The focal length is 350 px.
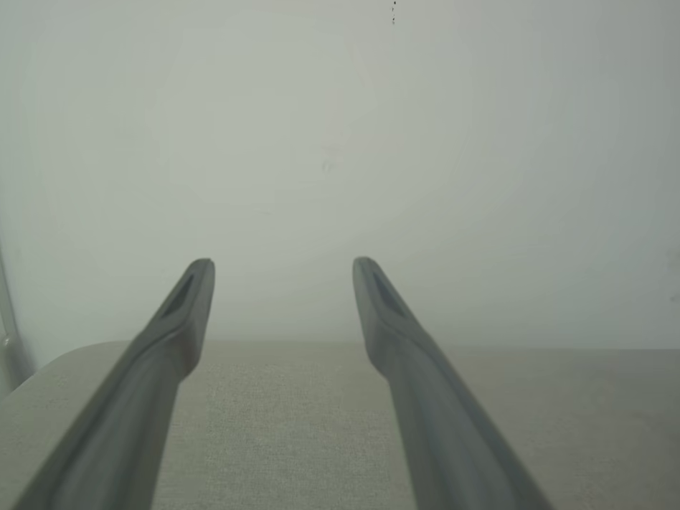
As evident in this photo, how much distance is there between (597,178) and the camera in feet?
2.288

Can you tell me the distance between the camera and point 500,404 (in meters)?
0.409

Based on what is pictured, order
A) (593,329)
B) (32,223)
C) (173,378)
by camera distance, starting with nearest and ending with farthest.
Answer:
(173,378), (32,223), (593,329)

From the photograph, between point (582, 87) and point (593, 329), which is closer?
point (582, 87)

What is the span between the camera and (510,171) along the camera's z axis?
676 millimetres

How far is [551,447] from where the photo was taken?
353 millimetres

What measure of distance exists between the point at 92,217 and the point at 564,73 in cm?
90.1

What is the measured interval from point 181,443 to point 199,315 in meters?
0.303

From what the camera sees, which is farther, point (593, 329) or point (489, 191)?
point (593, 329)

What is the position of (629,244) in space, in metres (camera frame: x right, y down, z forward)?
(0.568, -0.021, 0.743)

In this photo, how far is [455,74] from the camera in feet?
2.029

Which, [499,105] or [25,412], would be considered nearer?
[25,412]

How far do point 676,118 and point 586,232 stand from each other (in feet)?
0.844

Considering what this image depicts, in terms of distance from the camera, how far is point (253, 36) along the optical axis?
0.564 m

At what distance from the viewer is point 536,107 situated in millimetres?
649

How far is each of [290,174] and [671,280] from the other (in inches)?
31.89

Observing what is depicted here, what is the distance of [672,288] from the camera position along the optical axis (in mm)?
784

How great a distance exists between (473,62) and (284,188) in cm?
39.3

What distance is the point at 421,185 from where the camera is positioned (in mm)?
665

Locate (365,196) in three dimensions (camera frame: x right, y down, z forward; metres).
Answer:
(0.046, -0.111, 0.659)

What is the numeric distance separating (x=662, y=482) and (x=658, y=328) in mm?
631

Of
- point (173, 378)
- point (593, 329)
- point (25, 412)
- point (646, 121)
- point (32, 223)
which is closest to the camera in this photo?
point (173, 378)

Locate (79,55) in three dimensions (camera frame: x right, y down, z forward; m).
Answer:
(-0.451, -0.348, 0.536)
